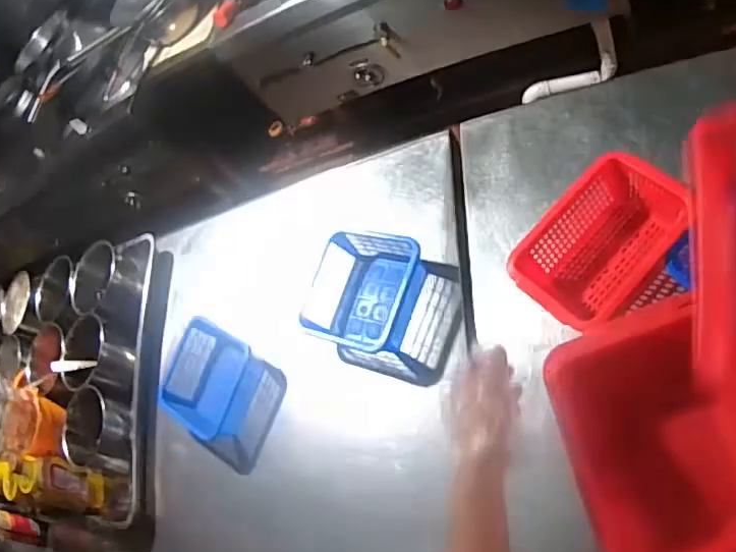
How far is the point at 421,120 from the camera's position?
6.683ft

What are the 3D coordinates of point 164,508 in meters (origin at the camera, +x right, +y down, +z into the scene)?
(-0.406, 0.423, 1.073)

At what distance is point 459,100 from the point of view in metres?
1.95

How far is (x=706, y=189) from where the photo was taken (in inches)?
20.17

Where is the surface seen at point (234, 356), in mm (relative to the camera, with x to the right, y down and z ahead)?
(-234, 136, 1055)

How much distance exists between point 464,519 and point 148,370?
2.868 feet

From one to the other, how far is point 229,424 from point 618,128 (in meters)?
0.80

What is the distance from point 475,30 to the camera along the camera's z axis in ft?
5.40

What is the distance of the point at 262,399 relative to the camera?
1.02 meters

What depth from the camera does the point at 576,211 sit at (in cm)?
79.9

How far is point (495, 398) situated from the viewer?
1.890 feet

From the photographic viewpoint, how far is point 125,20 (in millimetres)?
1746

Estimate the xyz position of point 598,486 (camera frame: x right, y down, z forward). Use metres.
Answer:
(0.221, 0.216, 0.572)

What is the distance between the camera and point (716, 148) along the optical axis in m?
0.51
